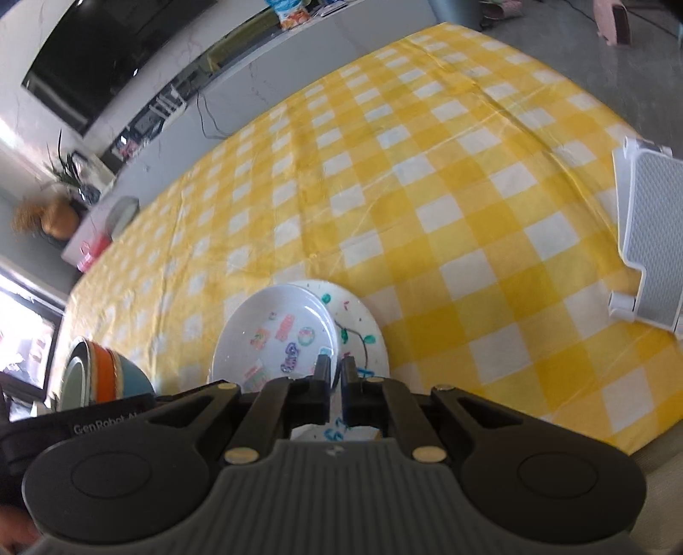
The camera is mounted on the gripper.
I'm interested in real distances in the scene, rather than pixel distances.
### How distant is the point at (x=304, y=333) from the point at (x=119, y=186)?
83.0 inches

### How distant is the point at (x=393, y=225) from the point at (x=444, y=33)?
14.8 inches

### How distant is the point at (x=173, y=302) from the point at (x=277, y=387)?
12.2 inches

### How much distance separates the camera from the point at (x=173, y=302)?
13.7 inches

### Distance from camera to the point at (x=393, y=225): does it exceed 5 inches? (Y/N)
Y

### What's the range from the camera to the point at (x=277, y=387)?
3.7 inches

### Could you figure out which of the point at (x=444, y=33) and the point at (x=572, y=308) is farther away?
The point at (x=444, y=33)

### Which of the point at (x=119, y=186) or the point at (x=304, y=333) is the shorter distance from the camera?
The point at (x=304, y=333)

